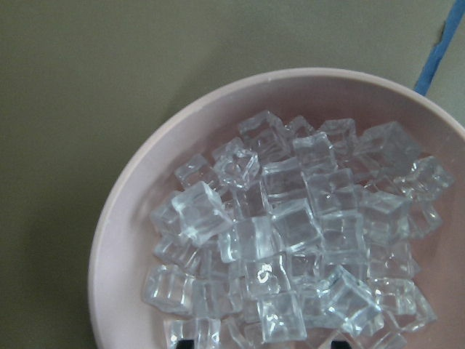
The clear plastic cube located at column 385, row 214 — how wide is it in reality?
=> 0.025 m.
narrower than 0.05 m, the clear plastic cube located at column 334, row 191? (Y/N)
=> Y.
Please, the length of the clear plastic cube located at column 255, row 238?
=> 0.032 m.
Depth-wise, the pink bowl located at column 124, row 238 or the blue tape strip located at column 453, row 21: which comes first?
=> The pink bowl.
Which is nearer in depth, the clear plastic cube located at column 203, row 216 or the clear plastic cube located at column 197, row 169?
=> The clear plastic cube located at column 203, row 216.
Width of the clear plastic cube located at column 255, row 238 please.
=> 0.022 m.
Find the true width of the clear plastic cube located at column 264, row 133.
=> 0.024 m.
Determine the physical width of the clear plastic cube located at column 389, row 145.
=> 0.029 m.
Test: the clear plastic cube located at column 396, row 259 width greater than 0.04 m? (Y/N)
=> N.
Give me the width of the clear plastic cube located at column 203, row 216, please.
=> 0.023 m.
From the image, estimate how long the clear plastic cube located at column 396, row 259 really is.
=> 0.026 m.
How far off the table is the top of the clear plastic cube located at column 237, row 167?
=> 0.061 m.
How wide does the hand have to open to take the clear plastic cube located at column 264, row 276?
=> 0.024 m.
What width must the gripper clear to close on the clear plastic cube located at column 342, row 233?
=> 0.022 m.
